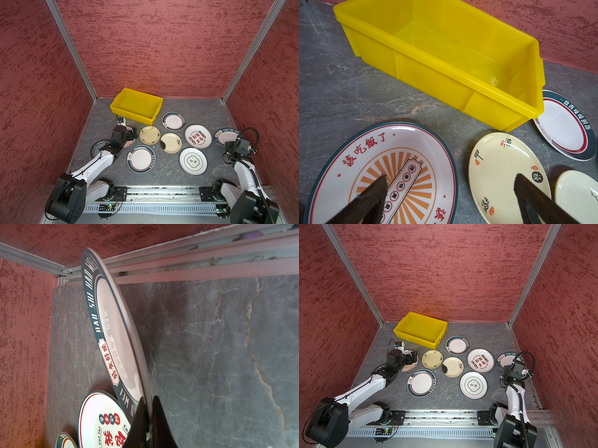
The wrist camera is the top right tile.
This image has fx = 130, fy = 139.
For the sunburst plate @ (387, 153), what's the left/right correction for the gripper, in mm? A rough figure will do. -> Roughly 97 mm left.
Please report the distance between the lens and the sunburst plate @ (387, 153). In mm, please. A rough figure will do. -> Maybe 203 mm.
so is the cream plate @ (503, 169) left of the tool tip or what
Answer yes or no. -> no
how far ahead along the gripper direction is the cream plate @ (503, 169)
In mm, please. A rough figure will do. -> Looks like 105 mm.
